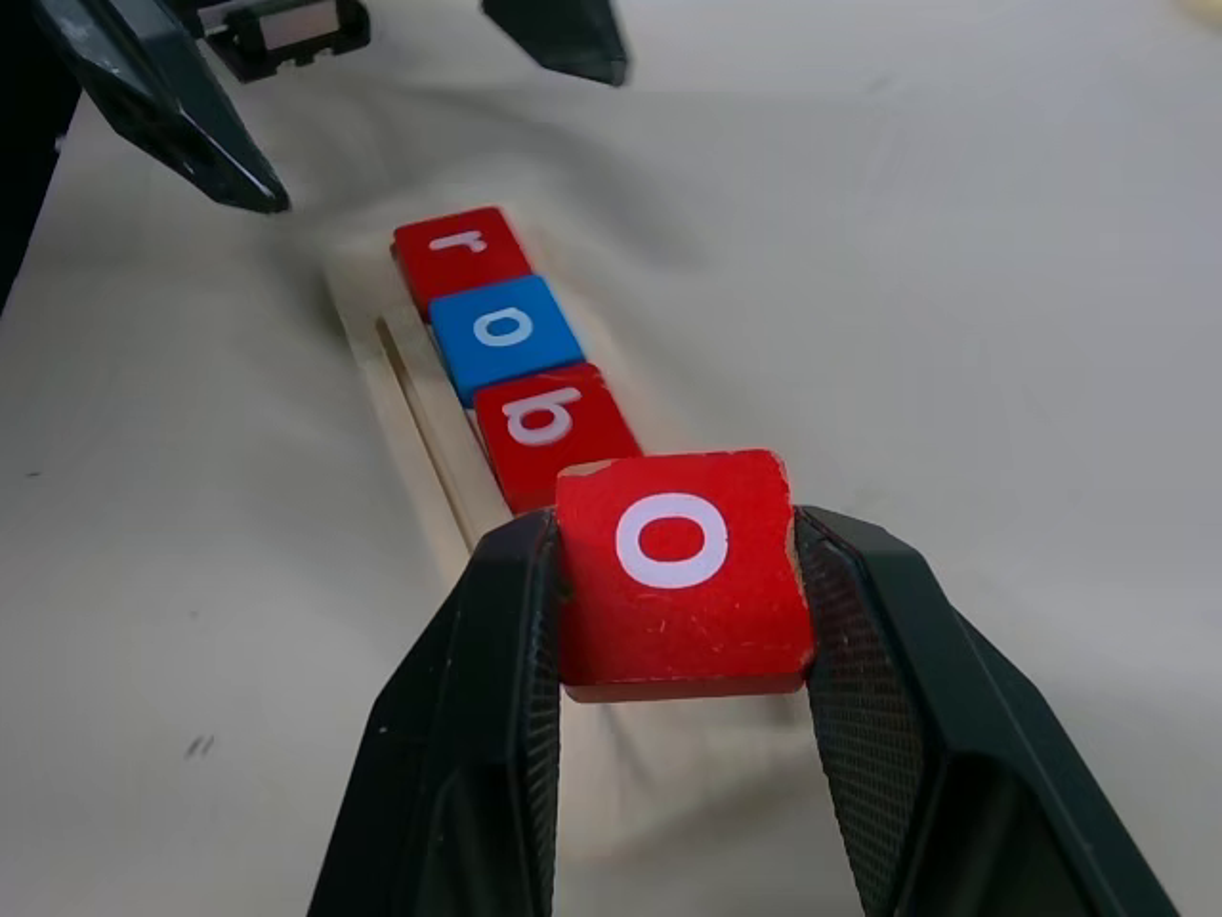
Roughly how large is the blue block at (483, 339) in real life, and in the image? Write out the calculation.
True size ≈ 3.0 cm
Edges: (443, 356), (558, 309)
Apparent size = √((558 - 443)² + (356 - 309)²) = 124 px
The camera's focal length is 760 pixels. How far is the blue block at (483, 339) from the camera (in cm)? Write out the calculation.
Depth = focal length · true size / apparent size = 760 · 3.0 / 124 = 18.4 cm
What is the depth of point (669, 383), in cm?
18.5
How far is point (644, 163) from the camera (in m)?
0.234
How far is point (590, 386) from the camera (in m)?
0.169
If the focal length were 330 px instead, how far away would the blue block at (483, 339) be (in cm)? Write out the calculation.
Depth = focal length · true size / apparent size = 330 · 3.0 / 124 = 8.0 cm
